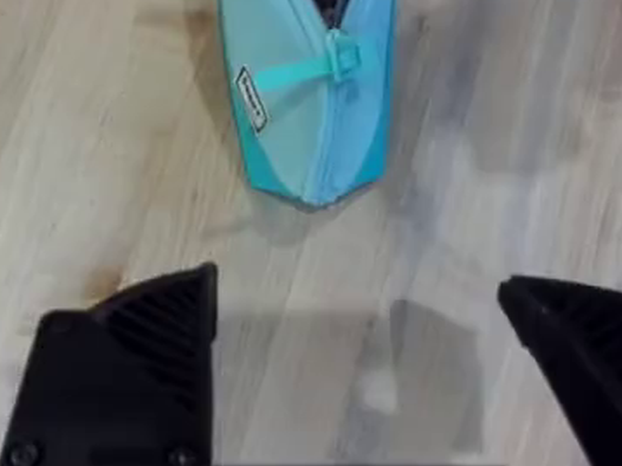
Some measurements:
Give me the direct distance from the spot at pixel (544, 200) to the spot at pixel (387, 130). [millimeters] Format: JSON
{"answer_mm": 100}
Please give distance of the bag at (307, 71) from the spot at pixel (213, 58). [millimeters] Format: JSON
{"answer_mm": 117}
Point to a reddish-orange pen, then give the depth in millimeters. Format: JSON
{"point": null, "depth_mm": null}
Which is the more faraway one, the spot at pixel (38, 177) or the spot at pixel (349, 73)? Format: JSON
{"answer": "spot at pixel (38, 177)"}
